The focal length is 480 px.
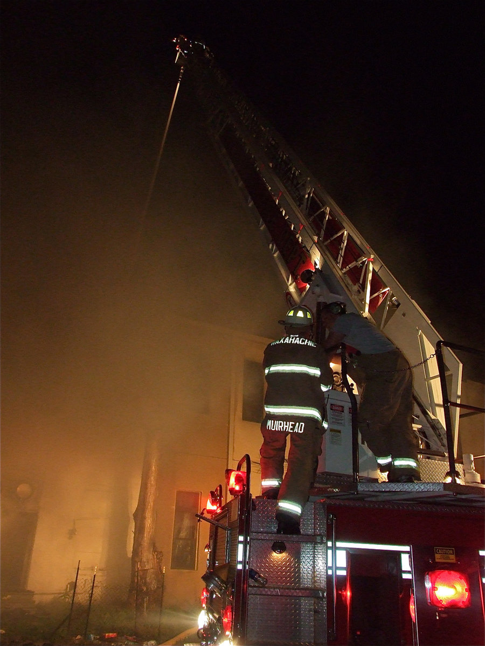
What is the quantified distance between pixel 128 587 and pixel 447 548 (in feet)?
31.0

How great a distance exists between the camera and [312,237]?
6.46 m

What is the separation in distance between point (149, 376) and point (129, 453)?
76.7 inches

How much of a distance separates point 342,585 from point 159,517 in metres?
9.13

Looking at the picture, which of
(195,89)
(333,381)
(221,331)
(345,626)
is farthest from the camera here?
(221,331)

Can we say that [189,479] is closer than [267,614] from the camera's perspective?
No

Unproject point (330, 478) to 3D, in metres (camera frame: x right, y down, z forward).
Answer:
(0.78, 1.38, 4.23)

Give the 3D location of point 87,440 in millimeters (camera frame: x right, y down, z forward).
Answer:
(-3749, 2839, 11516)

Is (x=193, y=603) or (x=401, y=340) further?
(x=193, y=603)

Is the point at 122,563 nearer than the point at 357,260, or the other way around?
the point at 357,260

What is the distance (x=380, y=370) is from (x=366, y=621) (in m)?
1.88

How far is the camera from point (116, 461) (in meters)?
11.6

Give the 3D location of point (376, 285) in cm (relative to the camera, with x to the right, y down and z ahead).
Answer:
(163, -46, 582)

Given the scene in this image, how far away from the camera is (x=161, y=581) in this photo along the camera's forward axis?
10531 millimetres

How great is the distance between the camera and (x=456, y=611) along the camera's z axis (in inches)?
117

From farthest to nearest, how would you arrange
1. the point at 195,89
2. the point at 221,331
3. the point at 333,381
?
1. the point at 221,331
2. the point at 195,89
3. the point at 333,381

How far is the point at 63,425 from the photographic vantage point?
1142cm

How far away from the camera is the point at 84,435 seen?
453 inches

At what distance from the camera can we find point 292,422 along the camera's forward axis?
11.7ft

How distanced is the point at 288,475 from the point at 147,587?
8.54 meters

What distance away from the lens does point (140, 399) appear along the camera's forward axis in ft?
39.5

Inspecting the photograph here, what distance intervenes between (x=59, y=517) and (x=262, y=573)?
9.37m

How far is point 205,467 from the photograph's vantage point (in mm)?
12062
